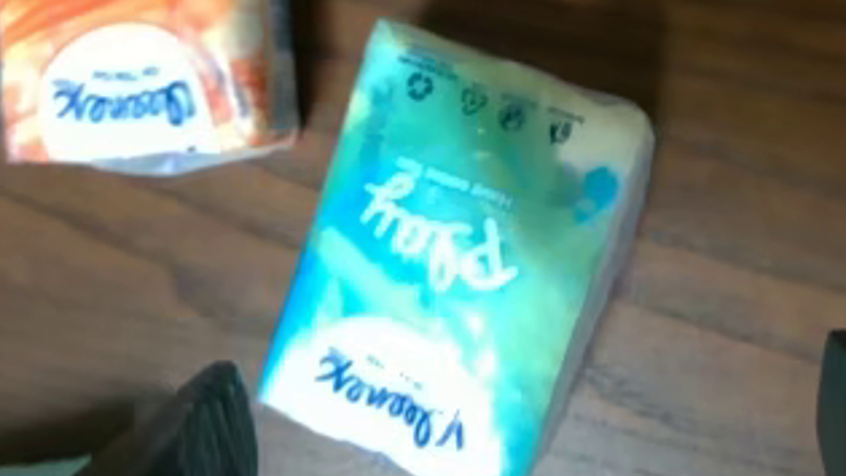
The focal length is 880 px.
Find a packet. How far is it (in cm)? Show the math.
Location: (471, 238)
Edges: (391, 458), (524, 68)
Apparent span = sqrt((524 - 391)^2 + (458 - 68)^2) = 412 px
Actual span: about 7.1 cm
Distance from the camera = focal length * actual span / apparent span = 880 * 7.1 / 412 = 15.2 cm
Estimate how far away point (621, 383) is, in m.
0.173
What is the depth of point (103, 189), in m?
0.192
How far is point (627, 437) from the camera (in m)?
0.173
